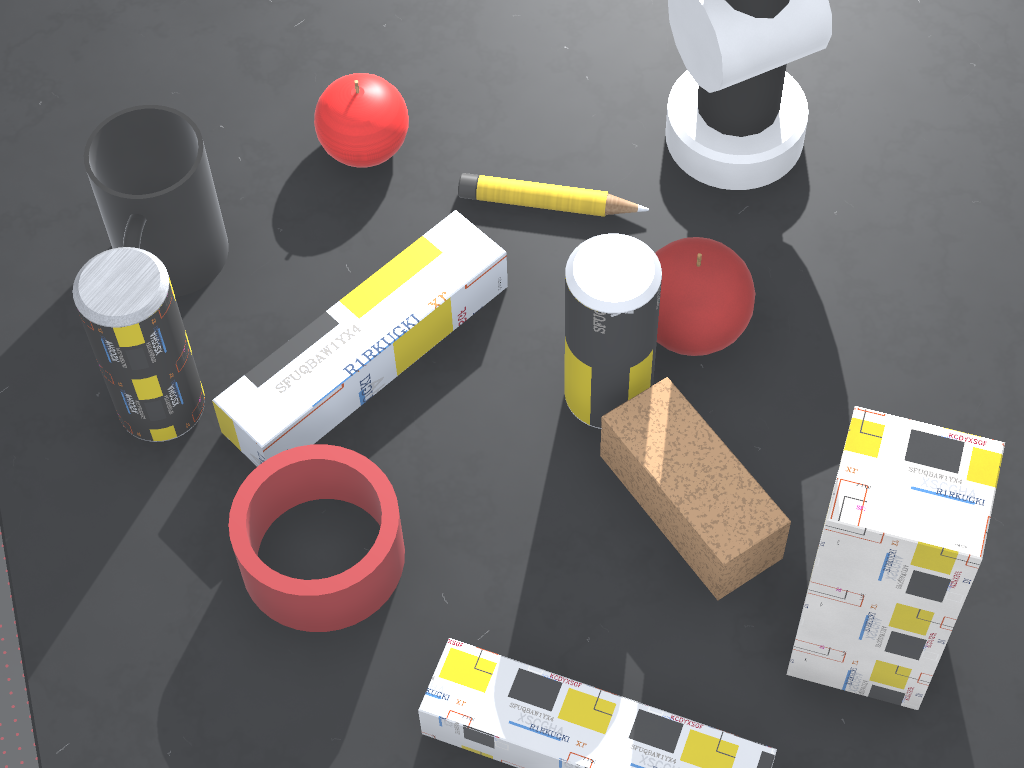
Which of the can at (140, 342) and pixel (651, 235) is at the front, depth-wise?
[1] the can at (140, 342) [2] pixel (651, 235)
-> 1
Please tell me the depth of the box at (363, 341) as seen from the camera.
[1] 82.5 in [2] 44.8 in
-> 2
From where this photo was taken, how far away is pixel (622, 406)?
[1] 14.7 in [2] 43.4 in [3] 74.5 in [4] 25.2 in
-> 2
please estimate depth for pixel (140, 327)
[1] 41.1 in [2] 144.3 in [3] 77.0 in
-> 1
